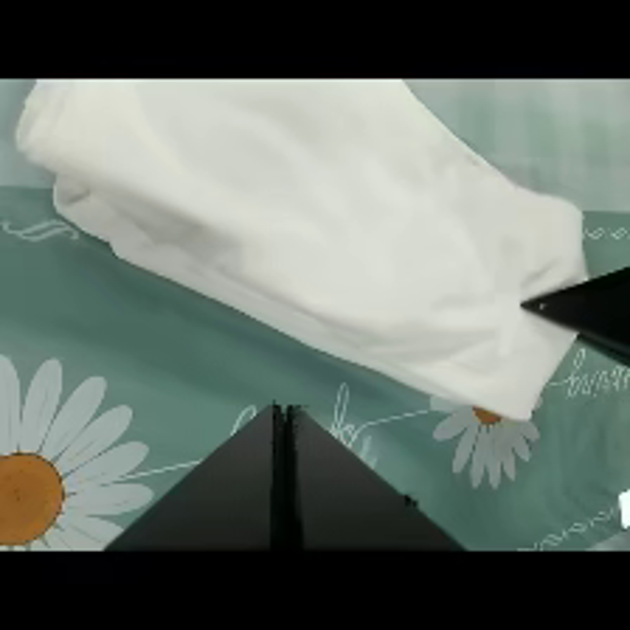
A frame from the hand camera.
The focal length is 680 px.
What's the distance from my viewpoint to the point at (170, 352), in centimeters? 32.8 cm
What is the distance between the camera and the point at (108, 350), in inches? 12.2 in
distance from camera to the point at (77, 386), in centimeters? 30.0 cm
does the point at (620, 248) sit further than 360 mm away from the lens yep
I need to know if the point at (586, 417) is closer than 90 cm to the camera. yep
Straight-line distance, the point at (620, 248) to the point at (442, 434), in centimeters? 27.3 cm
